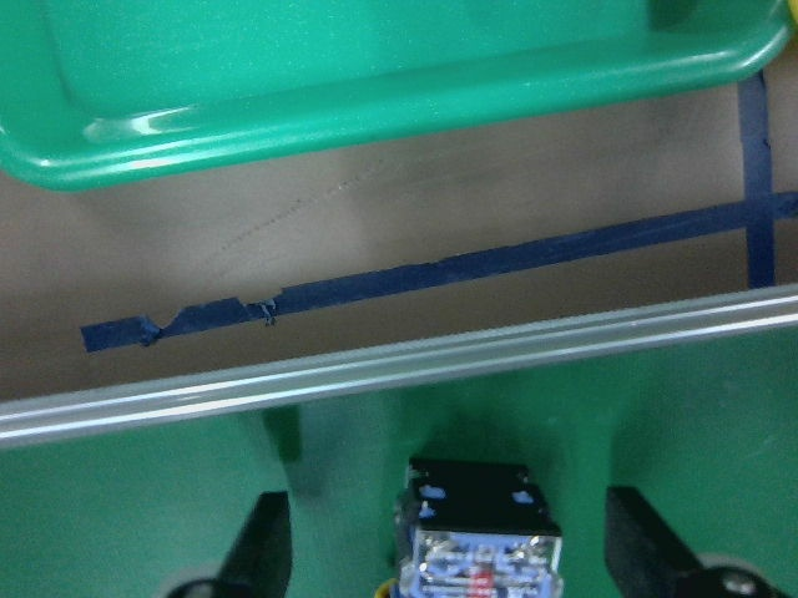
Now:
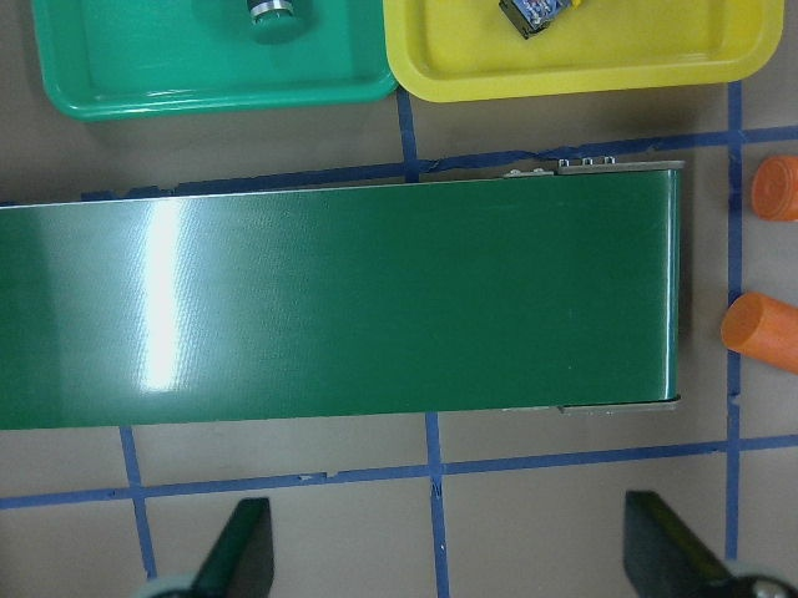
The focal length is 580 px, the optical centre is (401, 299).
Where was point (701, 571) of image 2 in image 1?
on the gripper
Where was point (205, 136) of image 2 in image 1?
[328, 188]
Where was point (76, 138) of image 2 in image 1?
[53, 219]
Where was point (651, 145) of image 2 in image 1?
out of view
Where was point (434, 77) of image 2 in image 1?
out of view
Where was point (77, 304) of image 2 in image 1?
out of view
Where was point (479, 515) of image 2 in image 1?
out of view
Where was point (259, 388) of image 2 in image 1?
out of view
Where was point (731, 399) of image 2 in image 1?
out of view
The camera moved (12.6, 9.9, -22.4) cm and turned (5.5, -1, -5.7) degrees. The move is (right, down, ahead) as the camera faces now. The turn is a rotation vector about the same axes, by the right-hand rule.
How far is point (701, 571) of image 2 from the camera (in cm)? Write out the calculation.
In image 1: it moves with the camera, so can't triangulate
Depth ~ 11.0 cm
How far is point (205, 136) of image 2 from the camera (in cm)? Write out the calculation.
In image 1: (328, 188)
Lens distortion: small
Without the rotation = (328, 188) rotated by (-5.5, 1, 5.7) degrees = (348, 239)
Parallax in x = 348 - 205 = 143 px
Pixels from centre = 348 - 401 = -53 px
Depth = (focal length * move right - pixels from centre * move ahead) / parallax = (580 * 12.6 - (-53) * (-22.4)) / 143 = (7308 - 1187.2) / 143 = 6120.8 / 143 = 42.8 cm
